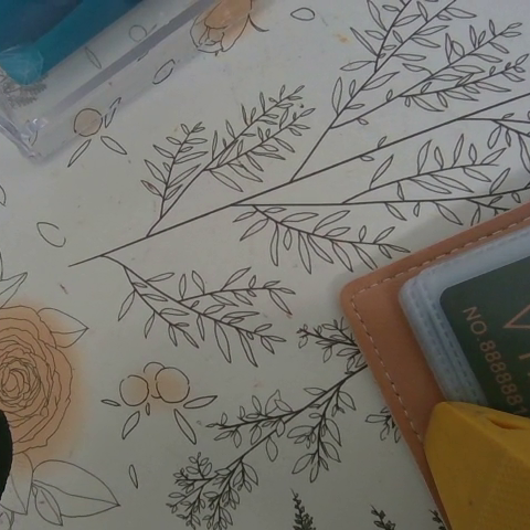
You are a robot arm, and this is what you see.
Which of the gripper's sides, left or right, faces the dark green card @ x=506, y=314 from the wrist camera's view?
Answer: Right
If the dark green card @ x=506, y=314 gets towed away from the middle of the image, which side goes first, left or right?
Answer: Right
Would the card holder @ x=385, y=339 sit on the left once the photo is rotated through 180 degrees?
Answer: Yes
